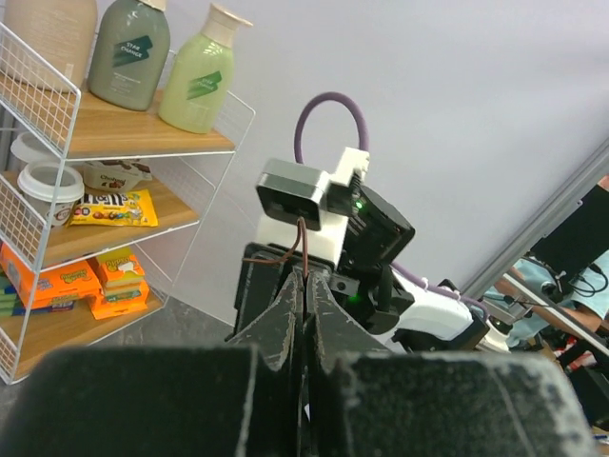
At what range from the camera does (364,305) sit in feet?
1.125

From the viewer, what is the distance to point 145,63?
503 millimetres

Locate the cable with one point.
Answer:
[304,254]

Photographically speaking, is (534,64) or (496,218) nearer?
(534,64)

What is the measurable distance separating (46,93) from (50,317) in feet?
1.336

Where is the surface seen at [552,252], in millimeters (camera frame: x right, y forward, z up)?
(576, 879, -56)

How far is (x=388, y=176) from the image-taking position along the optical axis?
28.55 inches

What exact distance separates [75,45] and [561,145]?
30.72 inches

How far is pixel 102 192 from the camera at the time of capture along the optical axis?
574 mm

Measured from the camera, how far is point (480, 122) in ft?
2.186

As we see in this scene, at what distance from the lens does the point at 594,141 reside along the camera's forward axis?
667mm

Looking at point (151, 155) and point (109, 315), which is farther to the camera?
point (109, 315)

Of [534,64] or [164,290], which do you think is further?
[164,290]

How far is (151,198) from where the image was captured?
2.193 ft

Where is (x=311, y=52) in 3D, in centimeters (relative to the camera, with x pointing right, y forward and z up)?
(0.2, 63.6, 30.2)

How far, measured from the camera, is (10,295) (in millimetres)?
593

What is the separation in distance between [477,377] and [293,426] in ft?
0.127

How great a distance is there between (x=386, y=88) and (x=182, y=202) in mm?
430
